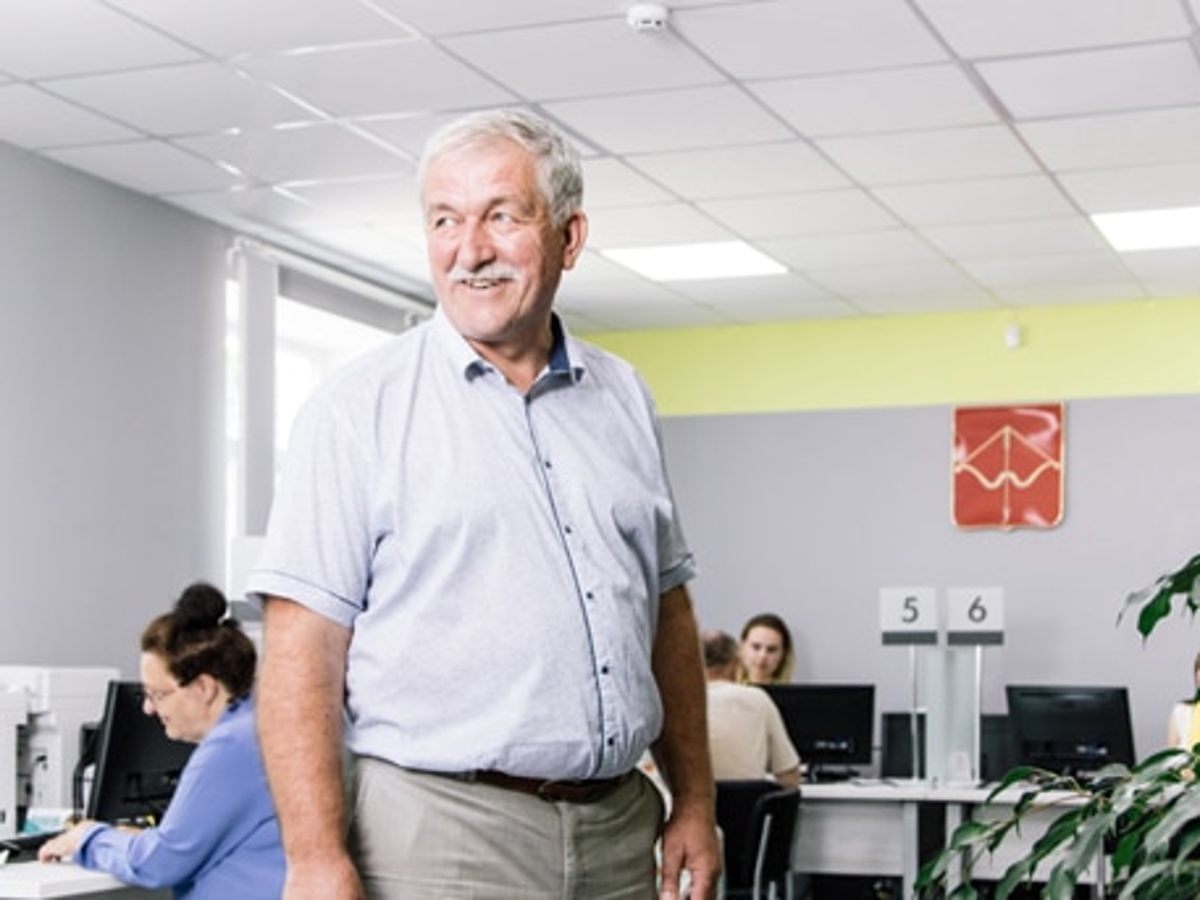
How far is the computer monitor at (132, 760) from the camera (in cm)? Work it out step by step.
Edges: (130, 680), (131, 823)
Physical size ≈ 35.7 cm
Size in pixels = √((131 - 130)² + (823 - 680)²) = 143 px
Focal length ≈ 2130 px
Distance from the camera = focal length × physical size / size in pixels = 2130 × 35.7 / 143 = 531.8 cm
